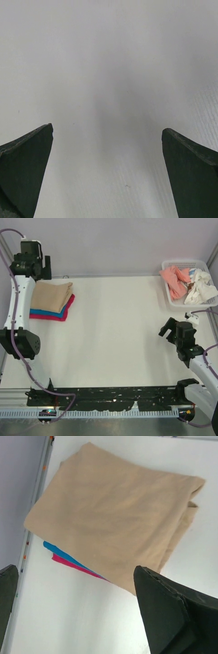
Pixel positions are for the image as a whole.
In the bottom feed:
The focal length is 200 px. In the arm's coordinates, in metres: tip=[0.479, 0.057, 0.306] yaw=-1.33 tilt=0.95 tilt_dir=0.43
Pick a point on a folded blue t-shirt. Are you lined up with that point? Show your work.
Folded blue t-shirt: at (65, 555)
Spot straight below the gripper: (109, 561)
Error right in the image ~ -0.094 m
Error up in the image ~ 0.012 m
Image right, in the arm's axes = (cos(yaw), sin(yaw)) = (cos(-1.33), sin(-1.33)) = (0.238, -0.971)
Image up, in the arm's axes = (-sin(yaw), cos(yaw)) = (0.971, 0.238)
Move = error right * image right + error up * image up = -0.094 * (0.238, -0.971) + 0.012 * (0.971, 0.238) = (-0.011, 0.094) m
New position = tip + move = (0.479, 0.057) + (-0.011, 0.094) = (0.468, 0.151) m
Length of the move = sqrt((-0.011)**2 + 0.094**2) = 0.095 m
Lined up (within 0.02 m)? 0.095 >= 0.02, so no
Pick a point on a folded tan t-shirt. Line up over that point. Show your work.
Folded tan t-shirt: at (112, 522)
Spot straight below the gripper: (109, 561)
Error right in the image ~ 0.006 m
Error up in the image ~ 0.074 m
Image right, in the arm's axes = (cos(yaw), sin(yaw)) = (cos(-1.33), sin(-1.33)) = (0.238, -0.971)
Image up, in the arm's axes = (-sin(yaw), cos(yaw)) = (0.971, 0.238)
Move = error right * image right + error up * image up = 0.006 * (0.238, -0.971) + 0.074 * (0.971, 0.238) = (0.073, 0.012) m
New position = tip + move = (0.479, 0.057) + (0.073, 0.012) = (0.552, 0.069) m
Length of the move = sqrt(0.073**2 + 0.012**2) = 0.074 m
Already lined up (within 0.02 m)? 0.074 >= 0.02, so no
